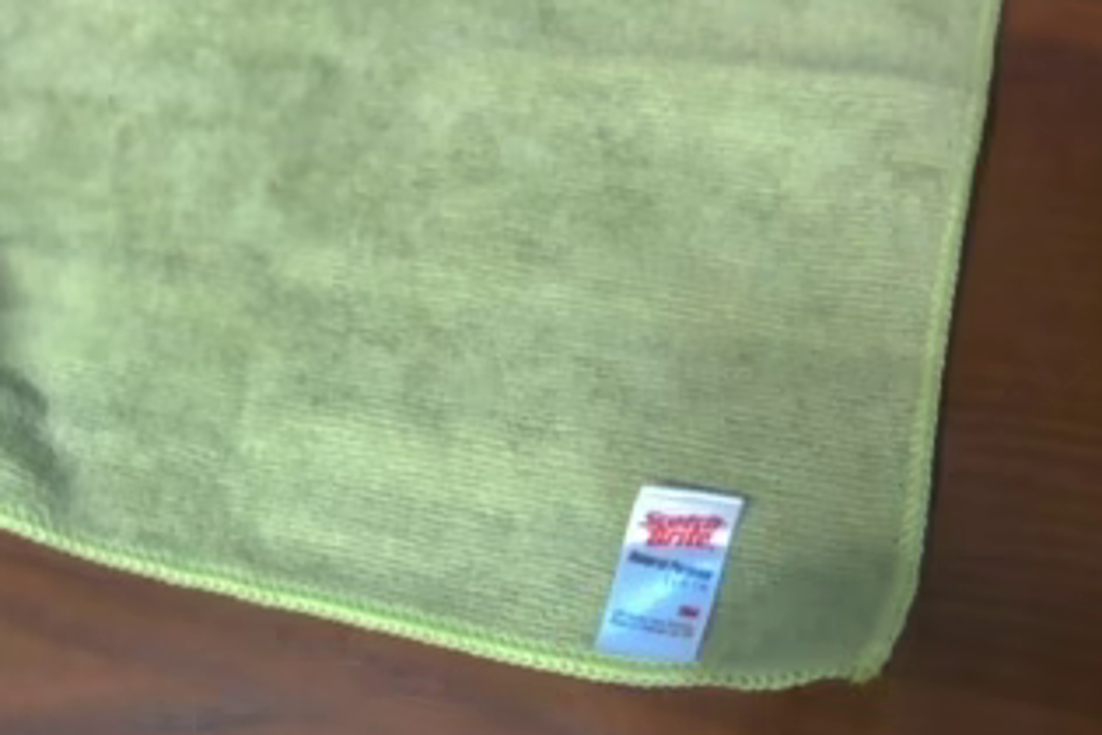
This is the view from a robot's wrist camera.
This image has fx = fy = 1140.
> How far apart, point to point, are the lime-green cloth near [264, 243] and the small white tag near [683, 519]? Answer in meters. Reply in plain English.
Taking depth into account, the lime-green cloth near [264, 243] and the small white tag near [683, 519] are 0.12 m apart.
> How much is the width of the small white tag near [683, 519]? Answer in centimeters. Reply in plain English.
The breadth of the small white tag near [683, 519] is about 2 cm.
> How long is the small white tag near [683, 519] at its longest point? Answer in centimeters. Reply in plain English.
The overall length of the small white tag near [683, 519] works out to 4 cm.
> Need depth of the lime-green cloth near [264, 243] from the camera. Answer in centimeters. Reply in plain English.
The range from the camera to the lime-green cloth near [264, 243] is 26 cm.
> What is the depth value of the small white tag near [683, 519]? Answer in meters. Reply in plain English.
The range from the camera to the small white tag near [683, 519] is 0.23 m.
